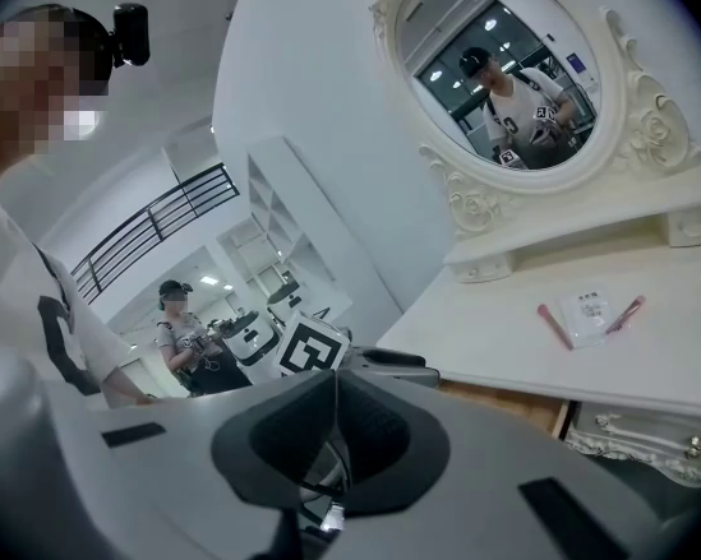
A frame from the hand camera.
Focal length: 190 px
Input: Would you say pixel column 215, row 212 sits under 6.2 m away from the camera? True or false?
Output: true
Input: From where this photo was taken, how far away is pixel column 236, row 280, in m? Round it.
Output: 2.7
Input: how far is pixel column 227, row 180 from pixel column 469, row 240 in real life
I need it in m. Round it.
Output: 3.9
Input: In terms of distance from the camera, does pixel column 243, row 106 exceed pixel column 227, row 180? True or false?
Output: false
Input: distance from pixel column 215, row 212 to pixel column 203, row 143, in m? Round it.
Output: 1.9
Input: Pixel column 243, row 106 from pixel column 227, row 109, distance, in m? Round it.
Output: 0.5
